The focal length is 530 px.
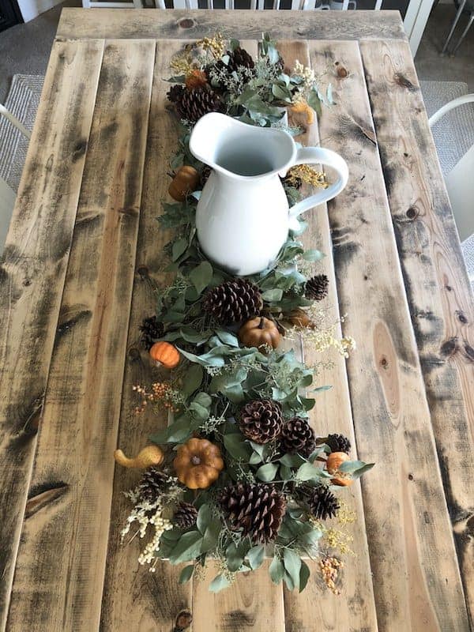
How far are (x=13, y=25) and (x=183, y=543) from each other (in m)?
2.52

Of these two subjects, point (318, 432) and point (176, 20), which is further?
point (176, 20)

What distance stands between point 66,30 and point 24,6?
1.35 meters

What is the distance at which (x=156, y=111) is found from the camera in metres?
1.19

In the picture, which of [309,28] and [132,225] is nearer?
[132,225]

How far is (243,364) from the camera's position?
0.76 meters

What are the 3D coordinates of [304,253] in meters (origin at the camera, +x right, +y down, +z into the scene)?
(0.12, -0.11, 0.95)

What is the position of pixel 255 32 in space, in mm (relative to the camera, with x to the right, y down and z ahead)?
(46, -706, 1328)

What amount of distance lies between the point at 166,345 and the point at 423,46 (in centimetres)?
222

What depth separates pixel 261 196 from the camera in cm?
74

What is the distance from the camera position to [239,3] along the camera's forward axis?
2.43 meters

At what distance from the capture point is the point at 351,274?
1.00m

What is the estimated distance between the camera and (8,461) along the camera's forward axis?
32.2 inches

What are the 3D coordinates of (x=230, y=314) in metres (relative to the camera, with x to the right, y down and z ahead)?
(-0.01, 0.00, 0.80)

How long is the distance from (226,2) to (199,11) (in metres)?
0.39

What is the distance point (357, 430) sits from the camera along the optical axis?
2.80ft

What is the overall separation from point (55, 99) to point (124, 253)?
1.52 ft

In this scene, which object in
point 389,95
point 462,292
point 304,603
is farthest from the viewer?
point 389,95

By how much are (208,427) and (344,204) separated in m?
0.58

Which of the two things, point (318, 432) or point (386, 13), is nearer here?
point (318, 432)

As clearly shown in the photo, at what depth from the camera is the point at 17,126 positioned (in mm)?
1365

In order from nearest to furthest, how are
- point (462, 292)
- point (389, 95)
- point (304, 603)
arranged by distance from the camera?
point (304, 603)
point (462, 292)
point (389, 95)

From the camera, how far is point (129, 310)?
0.95m
